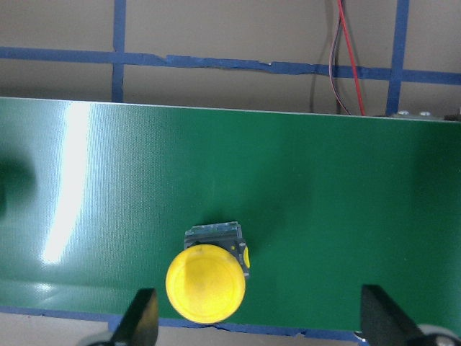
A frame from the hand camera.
how far r the fingers from the yellow button near column 205, row 279 -> ~27 mm.
